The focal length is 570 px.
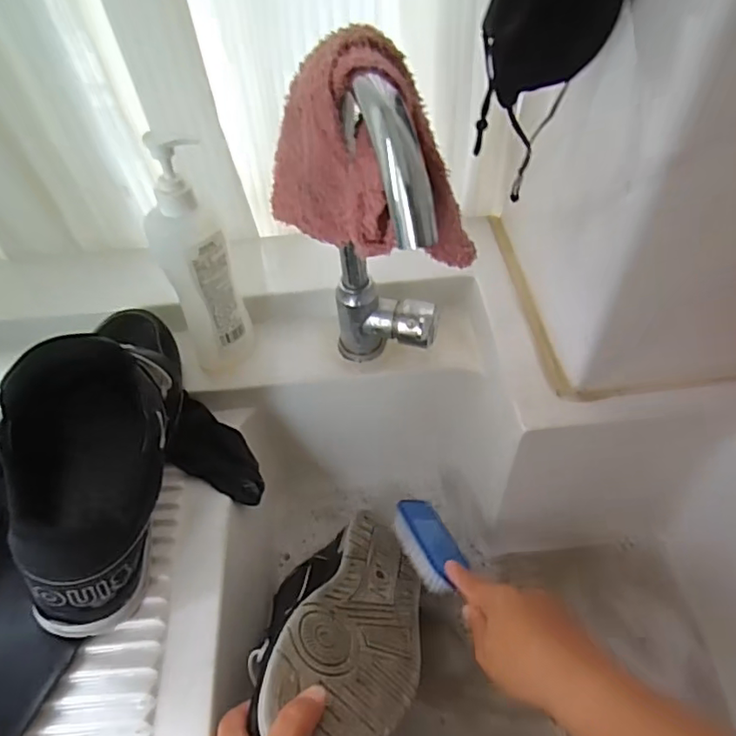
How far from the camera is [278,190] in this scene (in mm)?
436

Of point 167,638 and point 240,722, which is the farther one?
point 167,638

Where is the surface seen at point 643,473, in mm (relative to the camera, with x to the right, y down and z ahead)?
(304, 117, 633)

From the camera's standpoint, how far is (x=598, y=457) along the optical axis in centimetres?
66.4

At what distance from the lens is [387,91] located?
0.302 meters

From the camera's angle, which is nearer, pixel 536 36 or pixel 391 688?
pixel 536 36

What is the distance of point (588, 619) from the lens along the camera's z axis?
587mm

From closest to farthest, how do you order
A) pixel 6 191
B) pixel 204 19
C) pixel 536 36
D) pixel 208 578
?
pixel 536 36 → pixel 208 578 → pixel 204 19 → pixel 6 191

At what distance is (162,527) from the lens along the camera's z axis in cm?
49.5

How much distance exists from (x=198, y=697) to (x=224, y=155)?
0.480 meters

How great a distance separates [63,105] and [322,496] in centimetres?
46.8

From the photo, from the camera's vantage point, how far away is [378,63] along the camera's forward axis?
0.301 m

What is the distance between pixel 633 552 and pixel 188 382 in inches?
19.82

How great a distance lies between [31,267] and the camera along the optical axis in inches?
26.78

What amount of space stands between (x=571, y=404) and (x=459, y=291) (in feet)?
0.597

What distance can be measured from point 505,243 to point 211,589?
462 mm

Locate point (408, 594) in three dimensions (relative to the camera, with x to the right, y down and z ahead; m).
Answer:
(0.037, 0.207, 0.523)

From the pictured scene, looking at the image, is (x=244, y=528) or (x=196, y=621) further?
(x=244, y=528)

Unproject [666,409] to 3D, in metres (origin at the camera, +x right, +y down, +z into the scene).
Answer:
(0.323, 0.045, 0.620)

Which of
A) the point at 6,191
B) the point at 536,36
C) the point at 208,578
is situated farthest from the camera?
the point at 6,191

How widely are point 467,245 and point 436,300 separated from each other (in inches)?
9.26

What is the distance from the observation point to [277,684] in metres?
0.383

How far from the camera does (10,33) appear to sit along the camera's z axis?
1.475 feet
